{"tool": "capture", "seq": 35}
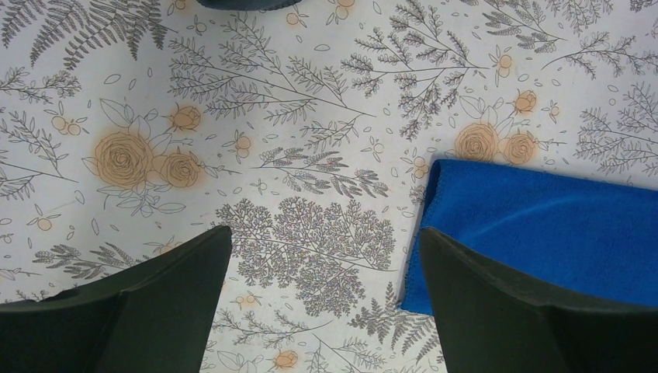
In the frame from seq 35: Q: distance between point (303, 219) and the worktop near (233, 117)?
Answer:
The direct distance between point (303, 219) and the worktop near (233, 117) works out to 3.8 in.
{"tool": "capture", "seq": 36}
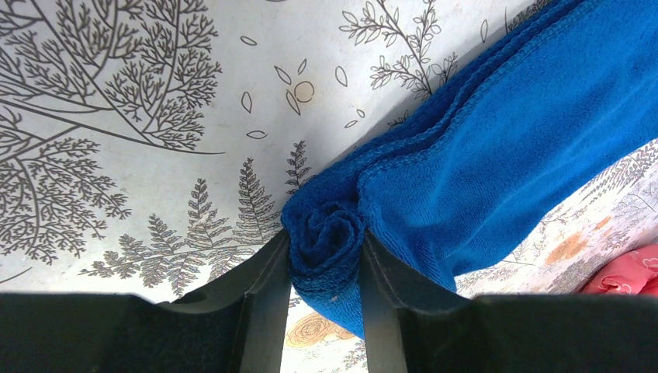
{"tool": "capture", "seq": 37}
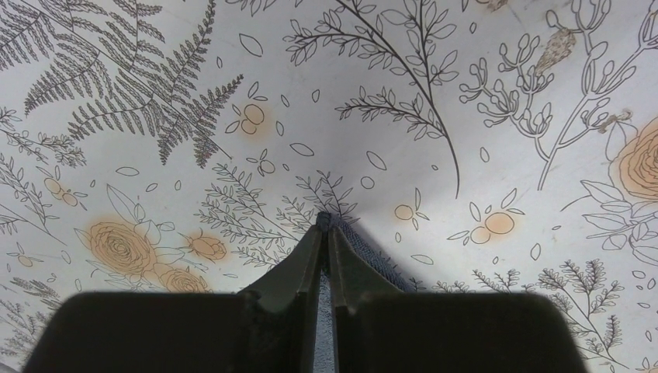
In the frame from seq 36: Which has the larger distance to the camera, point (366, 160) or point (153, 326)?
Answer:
Measured from the camera, the farther of point (366, 160) and point (153, 326) is point (366, 160).
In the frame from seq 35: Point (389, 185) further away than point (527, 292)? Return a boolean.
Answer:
true
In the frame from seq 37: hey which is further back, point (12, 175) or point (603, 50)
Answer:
Checking point (12, 175) against point (603, 50), the farther from the camera turns out to be point (12, 175).
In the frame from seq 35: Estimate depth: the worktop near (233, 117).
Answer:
In camera coordinates, the worktop near (233, 117) has a depth of 9.9 in.
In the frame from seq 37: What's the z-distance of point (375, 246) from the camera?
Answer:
Looking through the camera, point (375, 246) is about 6.5 in away.
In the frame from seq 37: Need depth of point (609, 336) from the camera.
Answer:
Looking through the camera, point (609, 336) is about 6.8 in away.
